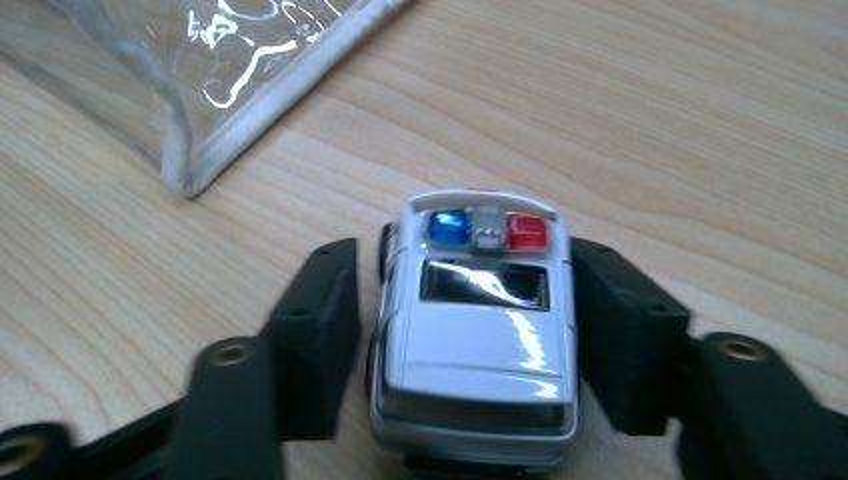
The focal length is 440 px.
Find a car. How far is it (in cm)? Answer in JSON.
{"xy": [473, 387], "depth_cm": 6.8}
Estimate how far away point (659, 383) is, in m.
0.067
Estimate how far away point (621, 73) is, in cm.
16.1
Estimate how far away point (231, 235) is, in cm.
12.4
